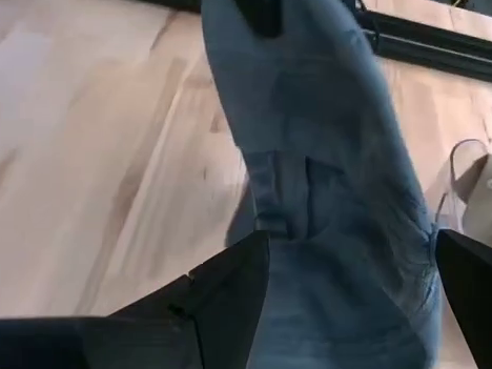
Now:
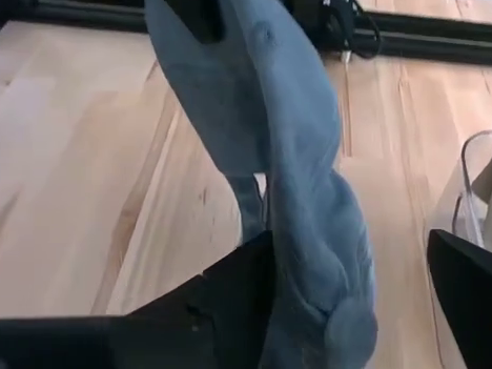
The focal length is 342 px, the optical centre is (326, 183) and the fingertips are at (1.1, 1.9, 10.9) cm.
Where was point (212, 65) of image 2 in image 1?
[261, 57]
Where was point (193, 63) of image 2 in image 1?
[242, 53]
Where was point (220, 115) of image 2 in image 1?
[254, 100]
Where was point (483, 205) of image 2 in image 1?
[462, 203]
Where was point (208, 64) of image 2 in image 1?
[257, 55]
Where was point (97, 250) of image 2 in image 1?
[97, 215]
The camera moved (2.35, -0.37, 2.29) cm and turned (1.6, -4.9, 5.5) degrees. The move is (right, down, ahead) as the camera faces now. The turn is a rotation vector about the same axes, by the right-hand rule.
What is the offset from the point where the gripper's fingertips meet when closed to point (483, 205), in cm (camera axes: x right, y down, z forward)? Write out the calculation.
Match in image 1: (462, 203)
Lens distortion: small
Without the rotation = (462, 203) rotated by (-1.6, 4.9, -5.5) degrees = (499, 198)
Parallax in x = 499 - 483 = 16 px
Pixels from centre = 499 - 326 = 173 px
Depth = (focal length * move right - pixels from centre * move ahead) / parallax = (342 * 2.35 - 173 * 2.29) / 16 = (803.7 - 396.17) / 16 = 407.53 / 16 = 25.5 cm
Right of the camera = (x - centre x) * depth / focal length = (483 - 326) * 25.5 / 342 = 11.7 cm
Down from the camera = (y - centre y) * depth / focal length = (205 - 183) * 25.5 / 342 = 1.6 cm
From the fingertips = (right, down, depth) - fingertips = (11.7, 1.6, 25.5) - (1.1, 1.9, 10.9) = (10.6, -0.3, 14.6) cm
Between the fingers? no
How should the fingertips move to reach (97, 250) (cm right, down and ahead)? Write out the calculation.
Match in image 1: (97, 215)
Lens distortion: small
Without the rotation = (97, 215) rotated by (-1.6, 4.9, -5.5) degrees = (141, 242)
Parallax in x = 141 - 97 = 44 px
Pixels from centre = 141 - 326 = -185 px
Depth = (focal length * move right - pixels from centre * move ahead) / parallax = (342 * 2.35 - (-185) * 2.29) / 44 = (803.7 - (-423.65)) / 44 = 1227.35 / 44 = 27.9 cm
Right of the camera ~ -19.0 cm
Down from the camera ~ 5.6 cm
From the fingertips = (right, down, depth) - fingertips = (-19.0, 5.6, 27.9) - (1.1, 1.9, 10.9) = (-20.1, 3.7, 17.0) cm
Between the fingers? no
